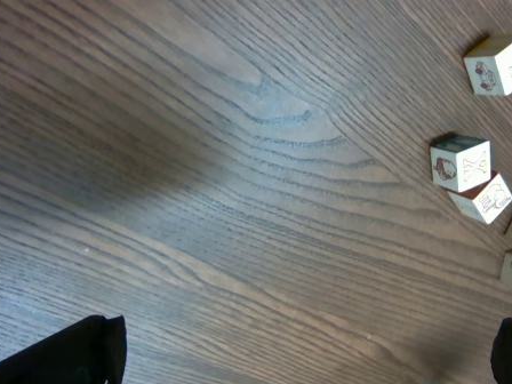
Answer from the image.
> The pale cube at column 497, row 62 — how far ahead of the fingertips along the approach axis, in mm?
about 196 mm
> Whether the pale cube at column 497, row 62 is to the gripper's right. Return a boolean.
true
